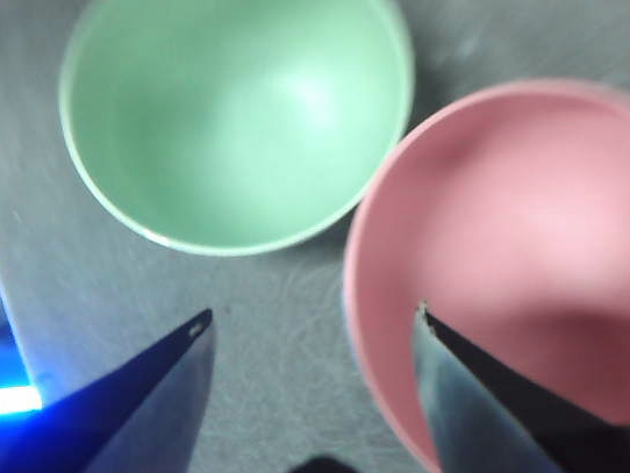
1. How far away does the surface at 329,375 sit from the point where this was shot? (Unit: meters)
Approximately 0.267 meters.
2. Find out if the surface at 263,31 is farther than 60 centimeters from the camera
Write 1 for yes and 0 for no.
0
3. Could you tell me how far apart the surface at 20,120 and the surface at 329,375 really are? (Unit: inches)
Approximately 8.9 inches.
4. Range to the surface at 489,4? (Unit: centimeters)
Approximately 29.1 centimeters.
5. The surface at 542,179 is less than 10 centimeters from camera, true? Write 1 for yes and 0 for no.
0
